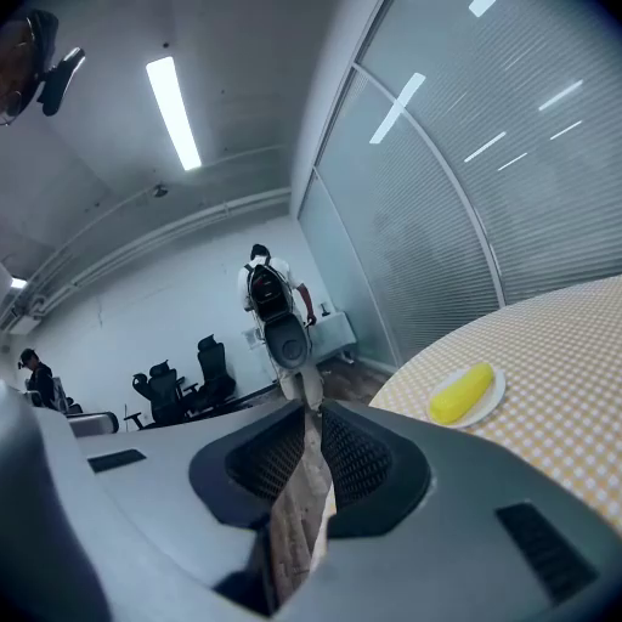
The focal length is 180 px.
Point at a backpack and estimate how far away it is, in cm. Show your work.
Position in the image: (271, 303)
Opposite edges: (256, 265), (277, 317)
Size in the image = √((277 - 256)² + (317 - 265)²) = 56 px
Actual size ≈ 44.9 cm
Depth = focal length × actual size / size in the image = 180 × 44.9 / 56 = 144.3 cm
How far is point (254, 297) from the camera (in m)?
1.412
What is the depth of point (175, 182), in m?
1.941
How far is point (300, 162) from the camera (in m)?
1.863
